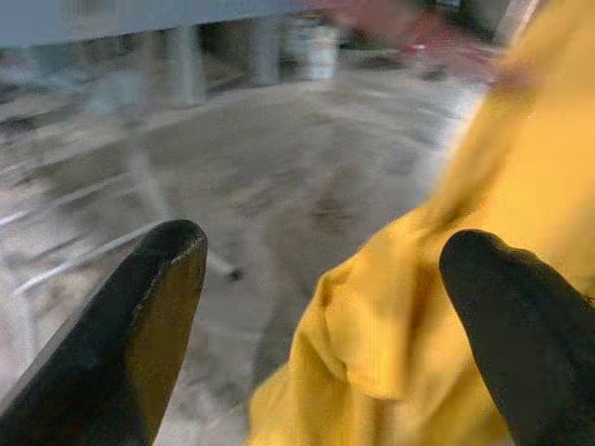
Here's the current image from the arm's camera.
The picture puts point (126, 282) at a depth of 7 centimeters.
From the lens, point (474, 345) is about 9 centimeters away.
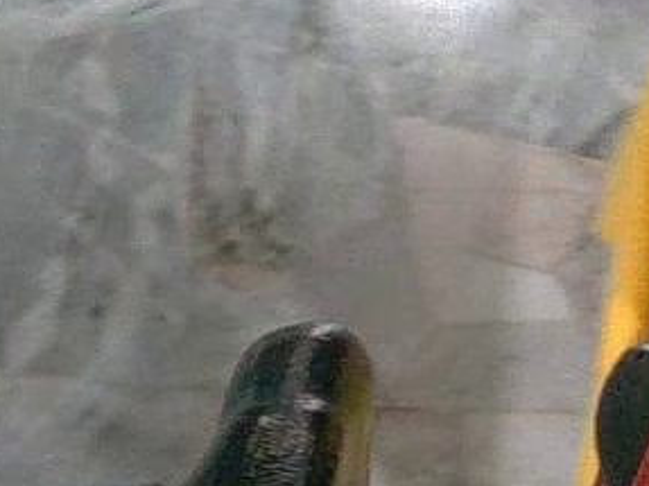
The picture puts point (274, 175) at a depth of 127 centimeters.
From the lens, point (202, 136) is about 137 centimeters away.
